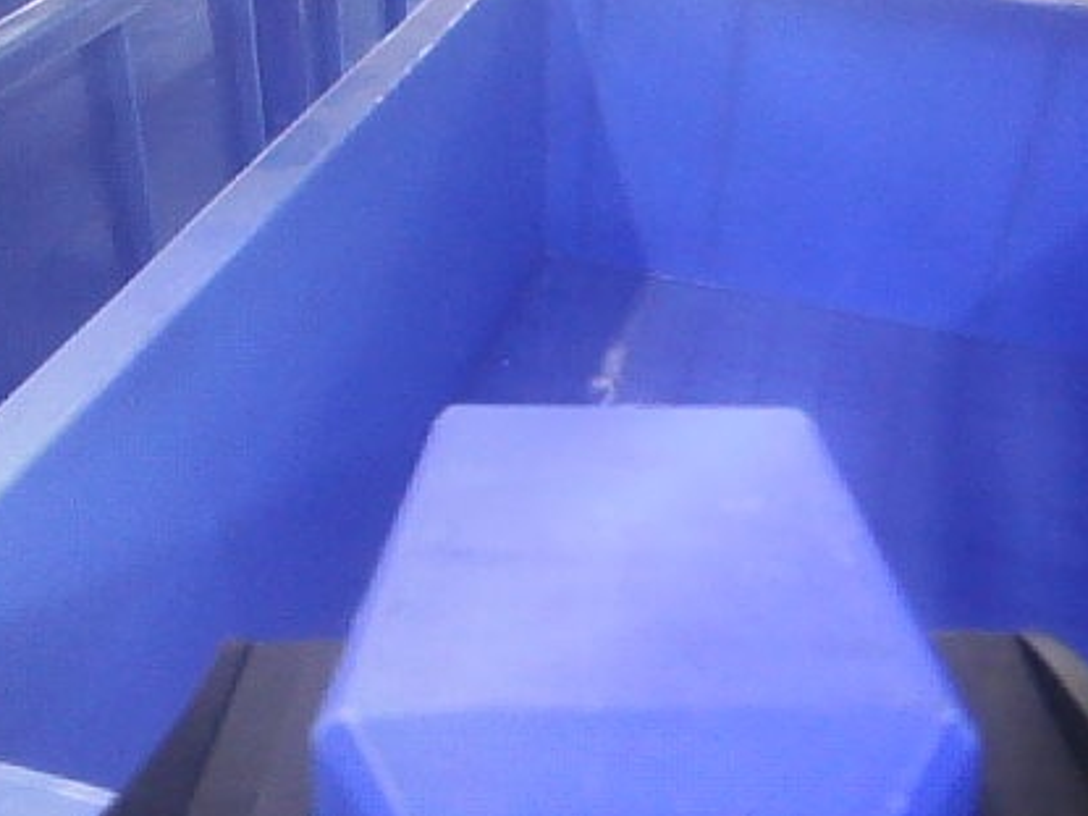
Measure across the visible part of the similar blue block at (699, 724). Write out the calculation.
True span ≈ 3.7 cm
Opposite edges: (318, 724), (971, 724)
Span in the image = 971 - 318 = 653 px
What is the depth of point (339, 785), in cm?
7.1
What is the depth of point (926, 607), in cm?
48.5
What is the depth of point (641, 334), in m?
0.60
